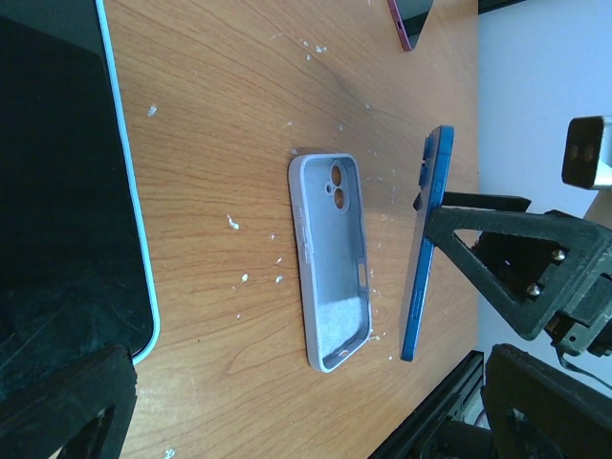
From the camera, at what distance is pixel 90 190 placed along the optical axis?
5.13 inches

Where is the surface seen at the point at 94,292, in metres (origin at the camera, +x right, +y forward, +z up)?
(-0.074, 0.132, -0.022)

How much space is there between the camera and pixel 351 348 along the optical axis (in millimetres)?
292

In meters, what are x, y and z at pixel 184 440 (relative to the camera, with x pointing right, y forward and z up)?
(-0.057, 0.177, -0.100)

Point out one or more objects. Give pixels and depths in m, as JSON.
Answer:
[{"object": "empty lavender silicone phone case", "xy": [330, 258], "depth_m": 0.277}]

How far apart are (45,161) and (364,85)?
0.27 m

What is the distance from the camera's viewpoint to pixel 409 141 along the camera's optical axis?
422 mm

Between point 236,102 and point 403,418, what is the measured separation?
374mm

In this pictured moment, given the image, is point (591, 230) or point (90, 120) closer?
point (90, 120)

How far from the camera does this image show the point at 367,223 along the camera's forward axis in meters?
0.34

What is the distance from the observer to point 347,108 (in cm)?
30.7

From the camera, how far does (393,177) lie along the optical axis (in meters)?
0.39

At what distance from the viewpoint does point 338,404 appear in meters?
0.29

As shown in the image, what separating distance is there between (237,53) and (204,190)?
3.20 inches

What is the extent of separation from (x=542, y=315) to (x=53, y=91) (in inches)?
9.04

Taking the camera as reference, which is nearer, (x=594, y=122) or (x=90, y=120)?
(x=90, y=120)

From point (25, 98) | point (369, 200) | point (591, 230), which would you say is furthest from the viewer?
point (369, 200)

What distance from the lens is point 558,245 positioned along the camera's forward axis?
0.602 feet
